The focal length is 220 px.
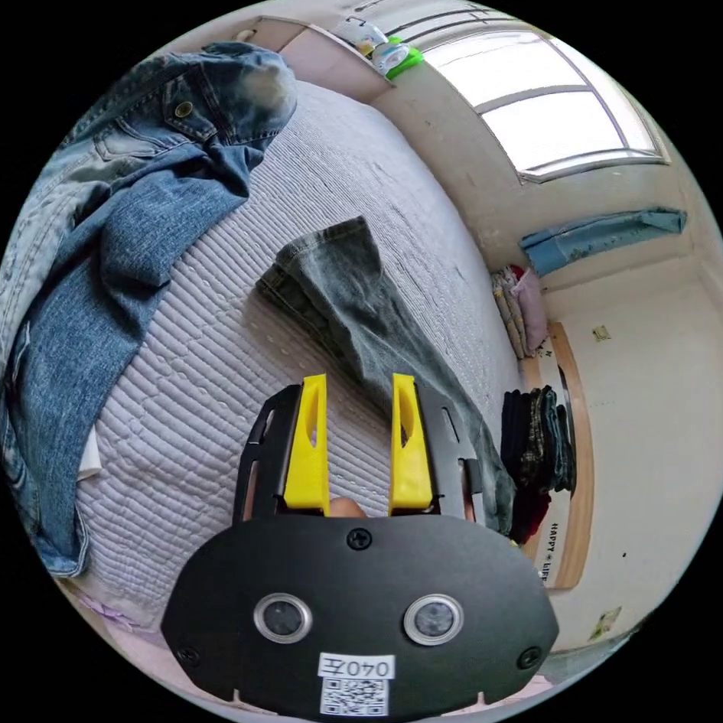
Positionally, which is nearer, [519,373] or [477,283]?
[477,283]

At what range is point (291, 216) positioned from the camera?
0.243 meters

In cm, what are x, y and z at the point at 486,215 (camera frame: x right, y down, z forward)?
(104.9, -125.2, 140.5)

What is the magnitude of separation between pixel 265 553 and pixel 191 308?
0.180 metres

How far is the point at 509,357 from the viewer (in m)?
1.342

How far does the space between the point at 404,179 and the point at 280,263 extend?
858 millimetres

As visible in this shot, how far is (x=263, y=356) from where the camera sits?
0.595ft

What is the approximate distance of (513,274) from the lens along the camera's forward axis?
58.65 inches

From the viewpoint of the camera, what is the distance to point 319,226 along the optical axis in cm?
27.8

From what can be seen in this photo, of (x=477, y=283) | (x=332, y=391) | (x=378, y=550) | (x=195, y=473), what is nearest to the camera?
(x=378, y=550)

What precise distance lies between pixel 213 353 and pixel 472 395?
2.107 feet

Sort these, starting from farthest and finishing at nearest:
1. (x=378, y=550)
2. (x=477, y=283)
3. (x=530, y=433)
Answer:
(x=477, y=283)
(x=530, y=433)
(x=378, y=550)

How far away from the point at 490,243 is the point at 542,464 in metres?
1.777

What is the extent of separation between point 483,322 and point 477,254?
0.830 metres

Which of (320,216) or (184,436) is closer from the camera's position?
(184,436)

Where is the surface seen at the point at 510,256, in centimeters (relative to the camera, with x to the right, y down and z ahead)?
(135.4, -97.1, 155.7)

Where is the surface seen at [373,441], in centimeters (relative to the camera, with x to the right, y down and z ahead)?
(1.5, 9.7, 25.3)

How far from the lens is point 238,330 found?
0.170 meters

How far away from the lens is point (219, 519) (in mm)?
116

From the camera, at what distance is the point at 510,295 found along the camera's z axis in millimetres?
1418

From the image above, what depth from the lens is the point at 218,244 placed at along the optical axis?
0.166m

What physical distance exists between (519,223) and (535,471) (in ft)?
6.215
